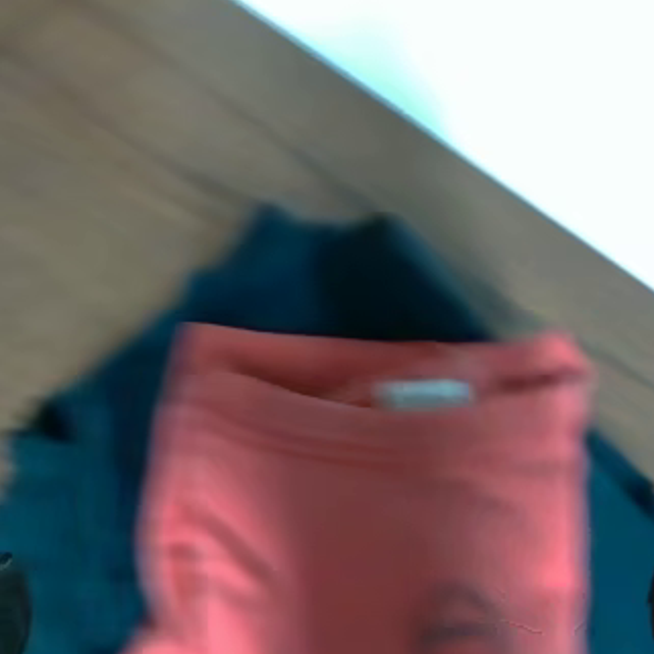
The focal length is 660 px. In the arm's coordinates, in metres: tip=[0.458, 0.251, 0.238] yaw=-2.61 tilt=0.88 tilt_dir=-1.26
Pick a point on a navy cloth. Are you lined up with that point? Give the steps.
Navy cloth: pixel (312, 280)
Where the gripper would land, going straight down: (211, 613)
Gap right in the image ~ 0.048 m
Gap up in the image ~ 0.188 m
Image right, in the arm's axes = (cos(yaw), sin(yaw)) = (cos(-2.61), sin(-2.61)) = (-0.862, -0.507)
Image up, in the arm's axes = (-sin(yaw), cos(yaw)) = (0.507, -0.862)
Move = gap right * image right + gap up * image up = 0.048 * (-0.862, -0.507) + 0.188 * (0.507, -0.862) = (0.054, -0.186) m
New position = tip + move = (0.458, 0.251) + (0.054, -0.186) = (0.512, 0.065) m
Length of the move = sqrt(0.054**2 + (-0.186)**2) = 0.194 m
Lined up (within 0.02 m)? 0.194 >= 0.02, so no
